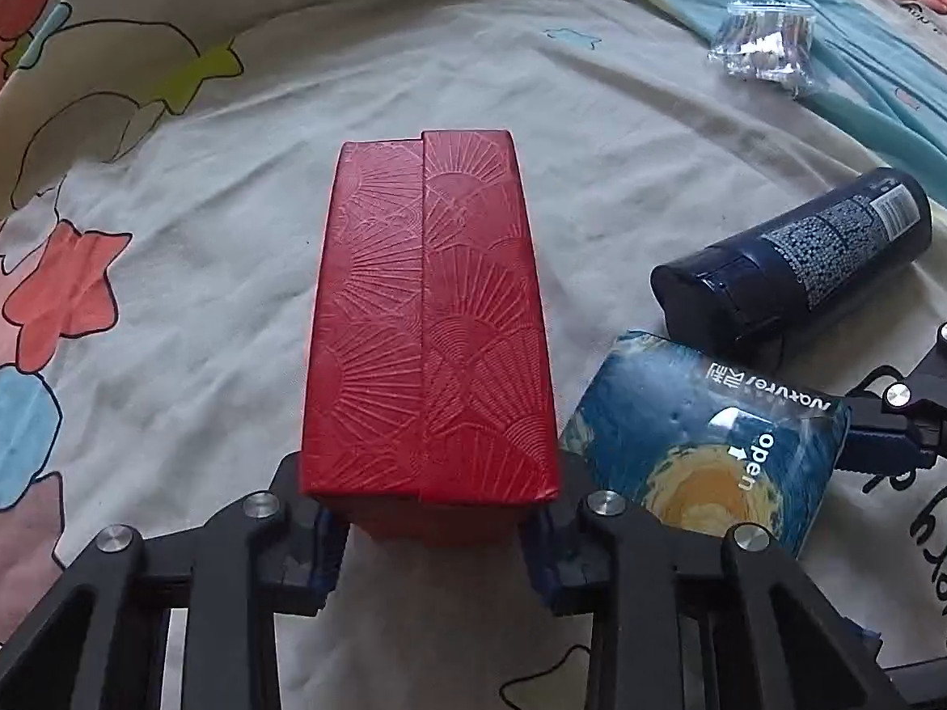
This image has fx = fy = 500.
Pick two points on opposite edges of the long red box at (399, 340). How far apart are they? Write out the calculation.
True span ≈ 3.4 cm
Opposite edges: (311, 346), (543, 331)
Span in the image = √((543 - 311)² + (346 - 331)²) = 232 px
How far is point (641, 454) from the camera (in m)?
0.095
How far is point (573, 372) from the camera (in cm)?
13.1
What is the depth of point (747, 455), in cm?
8.2
